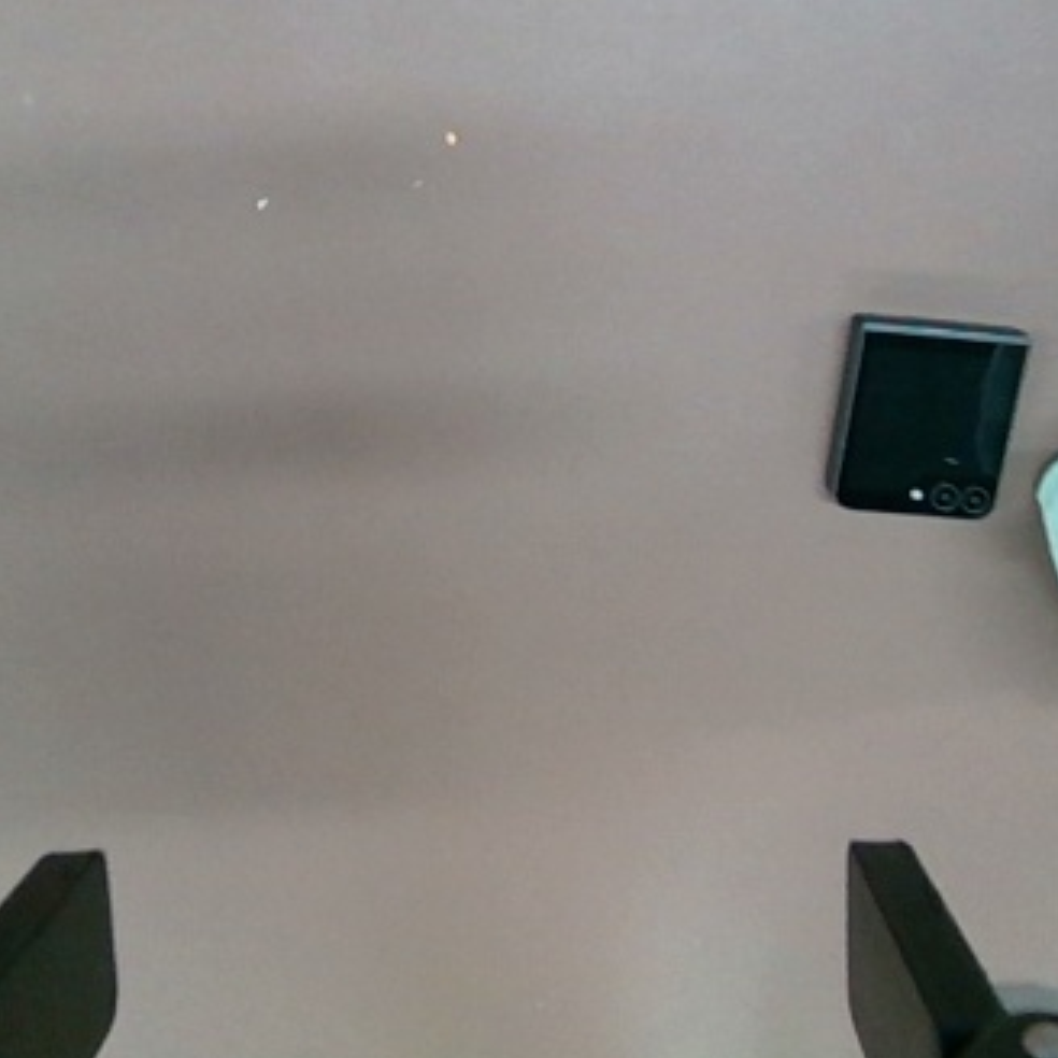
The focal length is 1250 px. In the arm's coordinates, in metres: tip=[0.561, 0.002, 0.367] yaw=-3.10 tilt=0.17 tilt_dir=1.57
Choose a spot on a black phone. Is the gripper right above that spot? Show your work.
Black phone: at (930, 385)
Spot straight below the gripper: (531, 307)
Error right in the image ~ 0.165 m
Error up in the image ~ -0.034 m
Image right, in the arm's axes = (cos(yaw), sin(yaw)) = (cos(-3.10), sin(-3.10)) = (-0.999, -0.042)
Image up, in the arm's axes = (-sin(yaw), cos(yaw)) = (0.042, -0.999)
Move = error right * image right + error up * image up = 0.165 * (-0.999, -0.042) + (-0.034) * (0.042, -0.999) = (-0.166, 0.027) m
Target = tip + move = (0.561, 0.002) + (-0.166, 0.027) = (0.395, 0.029) m
Length of the move = sqrt((-0.166)**2 + 0.027**2) = 0.168 m
Lined up (within 0.02 m)? 0.168 >= 0.02, so no
